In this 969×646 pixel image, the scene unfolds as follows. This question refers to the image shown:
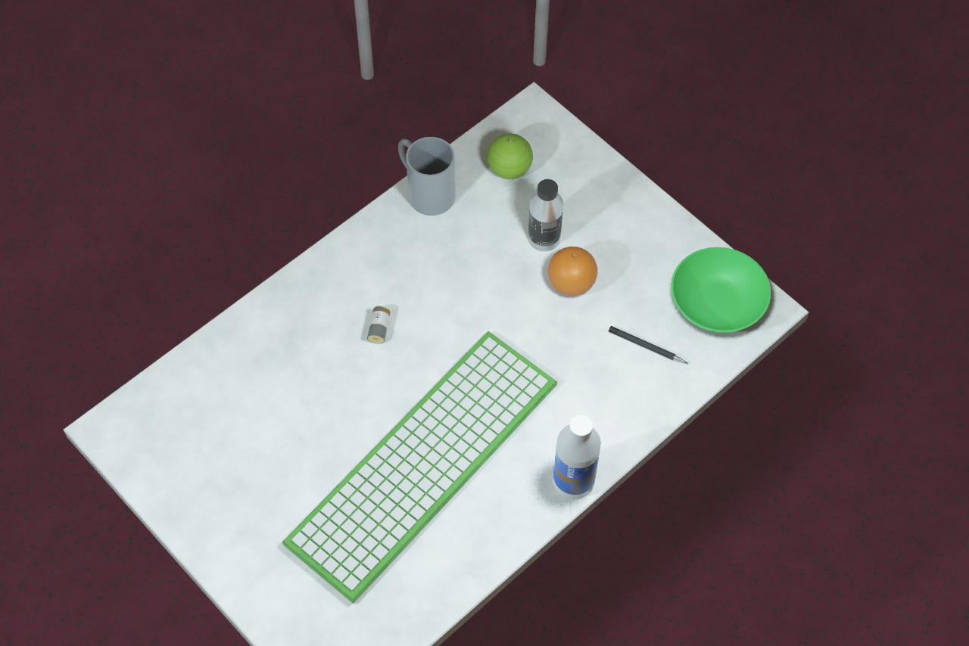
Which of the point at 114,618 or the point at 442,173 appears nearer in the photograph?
the point at 442,173

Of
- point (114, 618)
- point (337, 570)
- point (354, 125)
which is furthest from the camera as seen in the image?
point (354, 125)

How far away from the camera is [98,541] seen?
2888mm

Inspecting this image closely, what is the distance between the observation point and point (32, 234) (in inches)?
126.97

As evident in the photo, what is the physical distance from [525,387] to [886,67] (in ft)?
5.29

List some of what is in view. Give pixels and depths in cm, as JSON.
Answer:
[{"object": "pen", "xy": [645, 344], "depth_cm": 228.7}]

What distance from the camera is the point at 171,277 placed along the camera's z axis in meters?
3.18

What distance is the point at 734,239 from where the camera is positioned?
3.23 metres

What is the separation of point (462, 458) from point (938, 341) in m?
1.32

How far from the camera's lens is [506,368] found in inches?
88.84

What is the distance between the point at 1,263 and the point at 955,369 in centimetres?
192.4

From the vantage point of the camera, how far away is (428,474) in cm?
217.2

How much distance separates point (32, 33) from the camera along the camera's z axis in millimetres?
3493

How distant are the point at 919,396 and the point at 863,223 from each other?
40.9cm

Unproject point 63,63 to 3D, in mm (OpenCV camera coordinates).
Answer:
(-926, -573, 3451)

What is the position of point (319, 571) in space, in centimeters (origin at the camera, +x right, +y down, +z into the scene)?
(-22.2, 33.4, 210.4)

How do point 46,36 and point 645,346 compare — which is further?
point 46,36

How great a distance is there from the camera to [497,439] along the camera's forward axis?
220.4 cm
